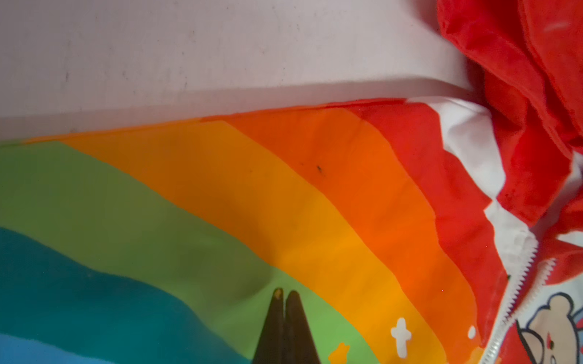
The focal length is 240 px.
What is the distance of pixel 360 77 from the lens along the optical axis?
0.130 metres

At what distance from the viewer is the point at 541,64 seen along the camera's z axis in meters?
0.133

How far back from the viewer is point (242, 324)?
0.397 feet

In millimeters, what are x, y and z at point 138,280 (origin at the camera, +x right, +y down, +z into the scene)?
(-66, 39, 104)

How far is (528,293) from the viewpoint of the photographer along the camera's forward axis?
0.187 m

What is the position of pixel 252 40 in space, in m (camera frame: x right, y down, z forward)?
(-0.019, -0.063, 0.111)

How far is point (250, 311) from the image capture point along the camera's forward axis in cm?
12.1

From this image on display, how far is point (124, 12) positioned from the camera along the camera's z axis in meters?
0.093

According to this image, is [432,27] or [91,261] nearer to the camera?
[91,261]

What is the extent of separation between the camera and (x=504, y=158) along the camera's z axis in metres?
0.150

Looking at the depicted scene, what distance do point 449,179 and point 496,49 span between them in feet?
0.224

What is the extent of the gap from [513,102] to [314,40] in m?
0.120

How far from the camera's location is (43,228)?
91 mm

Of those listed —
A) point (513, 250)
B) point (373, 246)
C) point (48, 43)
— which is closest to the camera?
point (48, 43)

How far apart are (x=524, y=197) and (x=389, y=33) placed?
13.4cm

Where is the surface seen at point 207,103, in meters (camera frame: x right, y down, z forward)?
(-0.039, -0.034, 0.108)

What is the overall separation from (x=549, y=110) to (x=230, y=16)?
0.586ft

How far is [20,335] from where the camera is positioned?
0.090 metres

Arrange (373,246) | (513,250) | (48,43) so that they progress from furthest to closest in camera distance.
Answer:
1. (513,250)
2. (373,246)
3. (48,43)

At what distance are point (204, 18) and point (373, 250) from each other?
5.35 inches

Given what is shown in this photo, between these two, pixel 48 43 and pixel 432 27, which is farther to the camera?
pixel 432 27

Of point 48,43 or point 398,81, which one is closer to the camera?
point 48,43

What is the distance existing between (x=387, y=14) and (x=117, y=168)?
0.153 meters
